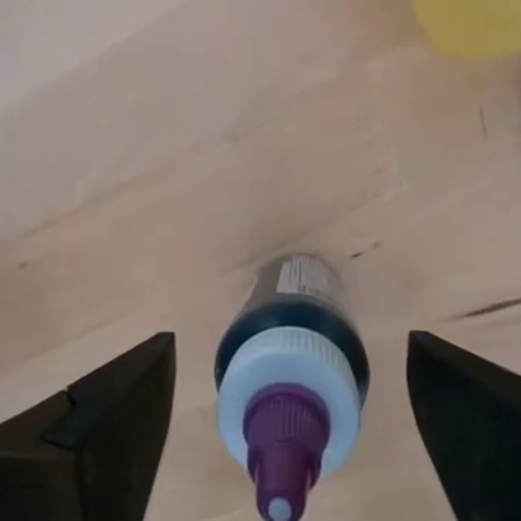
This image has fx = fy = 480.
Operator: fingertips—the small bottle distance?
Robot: 0.9 in.
